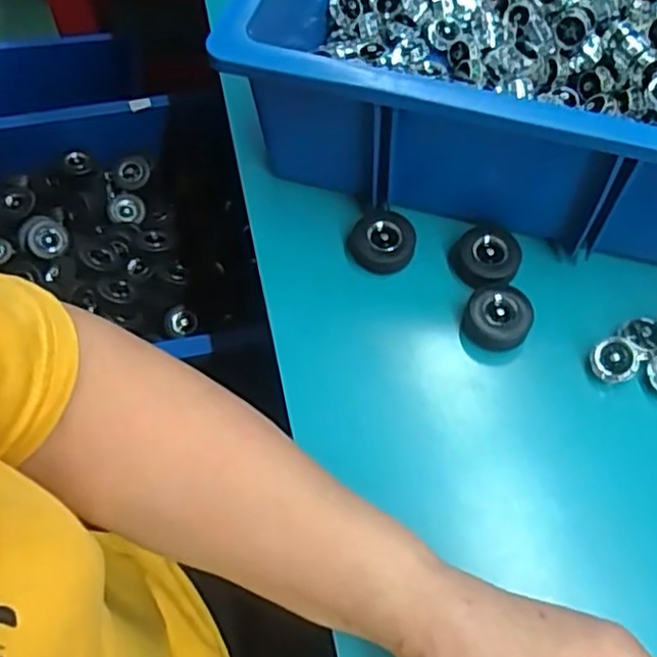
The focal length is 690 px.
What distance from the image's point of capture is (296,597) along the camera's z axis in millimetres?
306

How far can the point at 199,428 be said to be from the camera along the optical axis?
30.9 cm

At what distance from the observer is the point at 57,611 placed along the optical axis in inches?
9.26

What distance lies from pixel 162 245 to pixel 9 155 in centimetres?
20.5

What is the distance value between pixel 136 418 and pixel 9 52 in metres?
1.18

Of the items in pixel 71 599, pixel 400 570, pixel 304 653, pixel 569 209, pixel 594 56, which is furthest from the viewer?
pixel 304 653

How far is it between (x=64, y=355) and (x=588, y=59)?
0.38 meters

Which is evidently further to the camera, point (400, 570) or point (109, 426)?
point (109, 426)

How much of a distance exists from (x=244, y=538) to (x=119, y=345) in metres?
0.10

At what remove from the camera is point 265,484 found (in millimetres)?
301

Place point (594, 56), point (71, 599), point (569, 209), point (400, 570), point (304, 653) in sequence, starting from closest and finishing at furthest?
point (71, 599) < point (400, 570) < point (569, 209) < point (594, 56) < point (304, 653)

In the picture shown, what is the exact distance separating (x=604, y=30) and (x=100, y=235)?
486mm

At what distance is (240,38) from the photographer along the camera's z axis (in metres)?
0.36

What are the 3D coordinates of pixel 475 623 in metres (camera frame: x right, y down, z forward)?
(0.057, 0.111, 0.263)

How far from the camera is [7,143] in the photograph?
0.71m

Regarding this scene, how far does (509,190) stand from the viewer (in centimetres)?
39.8

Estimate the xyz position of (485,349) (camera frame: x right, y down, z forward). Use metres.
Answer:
(0.090, 0.011, 0.387)

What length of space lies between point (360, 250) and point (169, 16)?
44.76 inches

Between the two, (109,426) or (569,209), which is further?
(569,209)

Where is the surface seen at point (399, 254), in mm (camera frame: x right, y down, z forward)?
(43, -44, 403)

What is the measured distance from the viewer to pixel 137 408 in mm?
308

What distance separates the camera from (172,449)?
30.2 centimetres

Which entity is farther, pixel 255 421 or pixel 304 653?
pixel 304 653
